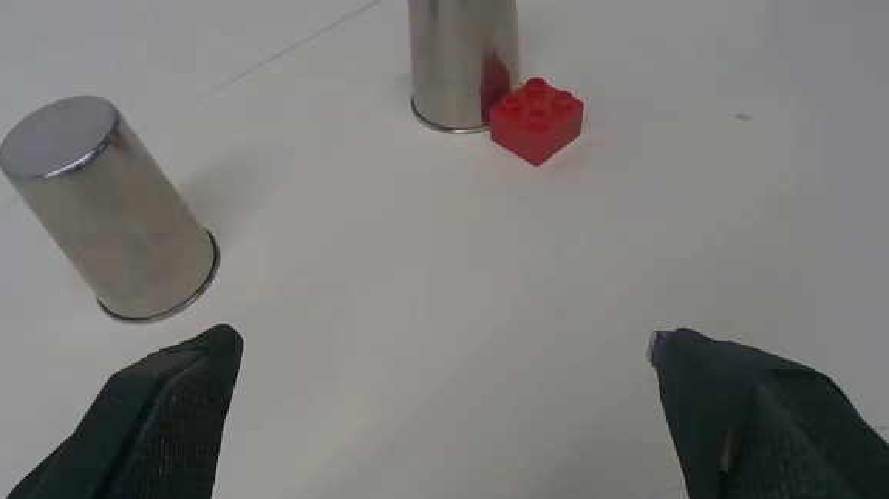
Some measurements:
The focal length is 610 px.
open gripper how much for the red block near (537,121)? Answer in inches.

1.5 inches.

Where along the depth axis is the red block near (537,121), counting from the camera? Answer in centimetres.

27.6 centimetres.

